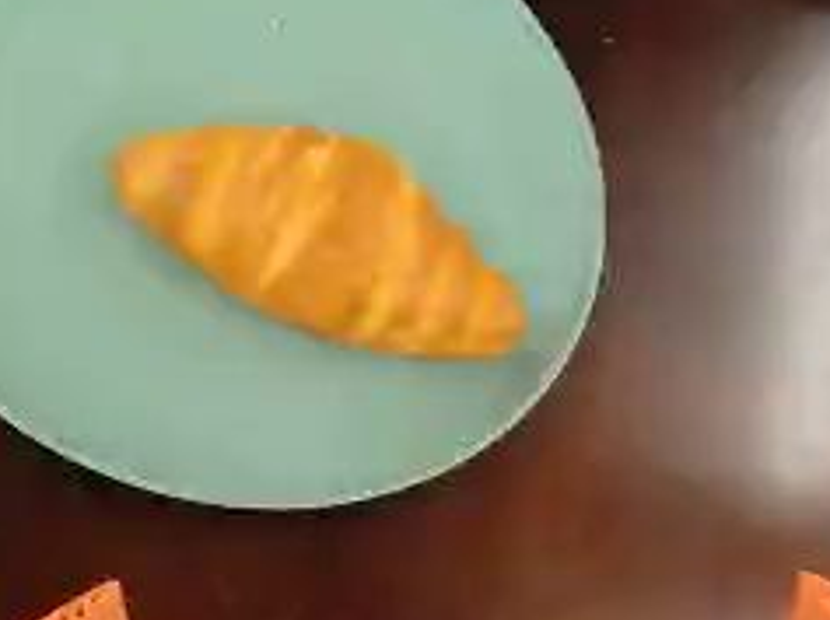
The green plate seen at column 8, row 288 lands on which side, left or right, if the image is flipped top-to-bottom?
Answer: Left
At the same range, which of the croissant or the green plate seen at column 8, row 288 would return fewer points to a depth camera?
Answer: The croissant
